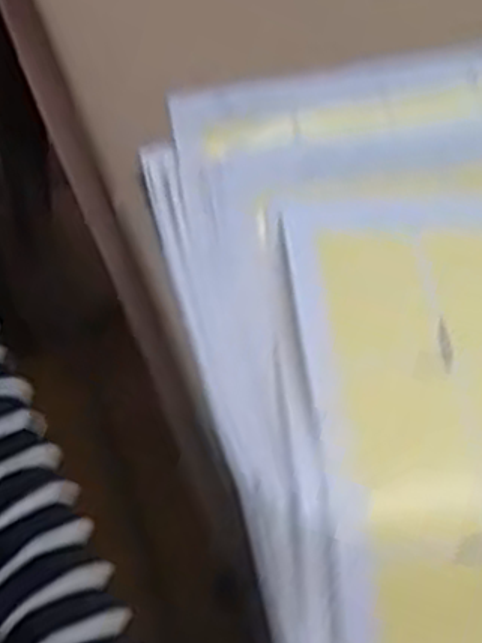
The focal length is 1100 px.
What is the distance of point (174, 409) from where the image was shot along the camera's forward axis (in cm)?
53.2

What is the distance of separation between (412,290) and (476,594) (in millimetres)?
134

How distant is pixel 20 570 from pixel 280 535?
0.318 feet

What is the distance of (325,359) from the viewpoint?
46.5 centimetres

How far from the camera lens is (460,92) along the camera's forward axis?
54.9 centimetres

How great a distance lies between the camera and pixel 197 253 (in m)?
0.508

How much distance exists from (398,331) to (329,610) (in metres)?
0.126

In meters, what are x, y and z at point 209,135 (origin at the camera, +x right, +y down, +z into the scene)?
(-0.015, -0.090, 0.528)

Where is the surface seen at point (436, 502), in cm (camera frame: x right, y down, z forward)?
(7.5, 6.9, 42.7)

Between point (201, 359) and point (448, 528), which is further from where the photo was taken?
point (201, 359)

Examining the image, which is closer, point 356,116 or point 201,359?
point 201,359

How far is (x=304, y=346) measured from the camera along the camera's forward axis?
0.467 m

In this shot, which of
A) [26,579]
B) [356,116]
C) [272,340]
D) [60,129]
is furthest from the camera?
[60,129]

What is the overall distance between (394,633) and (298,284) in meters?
0.162

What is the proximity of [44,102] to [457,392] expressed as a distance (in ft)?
1.056

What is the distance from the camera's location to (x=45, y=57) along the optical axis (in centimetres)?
62.0

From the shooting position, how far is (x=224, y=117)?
532mm

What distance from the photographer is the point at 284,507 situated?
41.9 centimetres

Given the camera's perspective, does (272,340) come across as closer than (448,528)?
No

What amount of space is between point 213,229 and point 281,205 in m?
0.034

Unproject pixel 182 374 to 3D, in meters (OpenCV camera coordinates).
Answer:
(-0.027, 0.024, 0.500)

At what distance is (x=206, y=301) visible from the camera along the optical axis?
1.633 feet

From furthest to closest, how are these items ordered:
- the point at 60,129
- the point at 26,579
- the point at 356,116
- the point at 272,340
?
the point at 60,129
the point at 356,116
the point at 272,340
the point at 26,579
